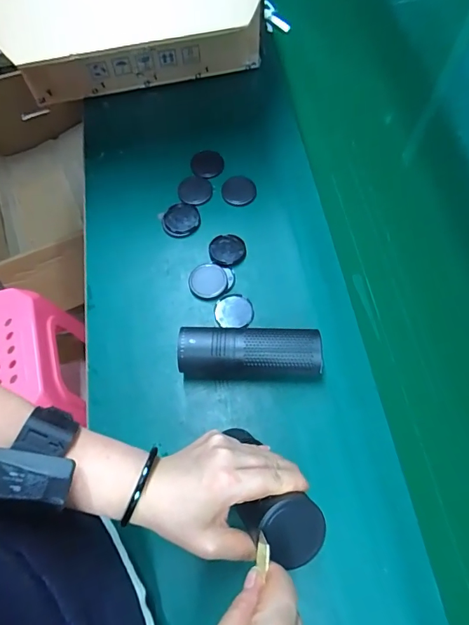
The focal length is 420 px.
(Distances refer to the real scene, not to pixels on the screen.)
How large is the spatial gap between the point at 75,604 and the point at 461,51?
5.026 ft

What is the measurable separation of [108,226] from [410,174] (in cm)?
132.8

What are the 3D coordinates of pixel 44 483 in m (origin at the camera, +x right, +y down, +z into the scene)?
(-0.118, 0.106, 0.258)

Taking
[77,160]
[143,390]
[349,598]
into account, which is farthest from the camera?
[77,160]

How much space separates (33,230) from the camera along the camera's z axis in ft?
4.565

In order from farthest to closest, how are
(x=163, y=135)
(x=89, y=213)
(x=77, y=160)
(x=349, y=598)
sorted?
(x=77, y=160) → (x=163, y=135) → (x=89, y=213) → (x=349, y=598)

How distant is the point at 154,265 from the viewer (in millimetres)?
577

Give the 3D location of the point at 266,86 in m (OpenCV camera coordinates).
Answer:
(0.056, -0.396, 0.729)

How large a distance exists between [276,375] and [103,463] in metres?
0.235

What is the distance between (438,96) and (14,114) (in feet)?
4.561

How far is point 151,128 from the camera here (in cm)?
68.9

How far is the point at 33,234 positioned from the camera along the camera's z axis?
1.393 metres

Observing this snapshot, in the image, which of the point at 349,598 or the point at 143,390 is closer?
the point at 349,598

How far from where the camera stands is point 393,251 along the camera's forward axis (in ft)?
5.903

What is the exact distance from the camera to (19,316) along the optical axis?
86.2 cm

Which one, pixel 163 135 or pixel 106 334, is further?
pixel 163 135

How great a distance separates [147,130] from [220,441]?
0.555 metres

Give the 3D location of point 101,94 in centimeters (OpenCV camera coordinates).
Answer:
(-22.7, -37.3, 71.1)

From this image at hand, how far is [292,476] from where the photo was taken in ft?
1.045

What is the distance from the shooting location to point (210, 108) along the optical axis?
712mm

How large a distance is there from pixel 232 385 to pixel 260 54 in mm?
583

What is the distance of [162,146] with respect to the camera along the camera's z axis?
67.5cm

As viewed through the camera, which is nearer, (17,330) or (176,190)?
(176,190)
